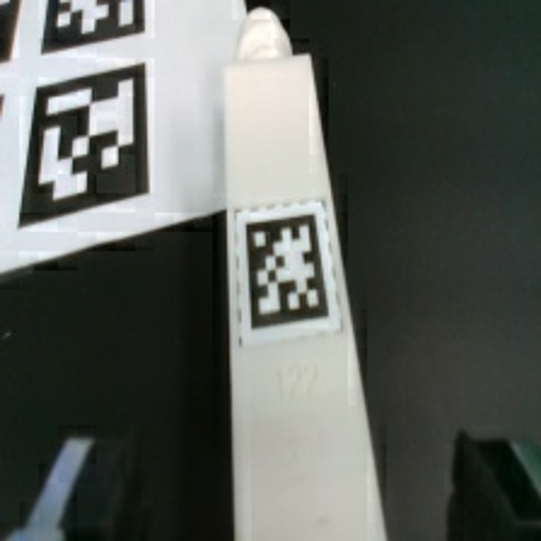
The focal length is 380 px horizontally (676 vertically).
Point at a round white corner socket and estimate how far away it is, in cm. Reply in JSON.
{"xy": [262, 37], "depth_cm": 14.5}
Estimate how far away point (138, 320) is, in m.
0.130
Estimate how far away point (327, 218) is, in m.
0.108
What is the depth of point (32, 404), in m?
0.119
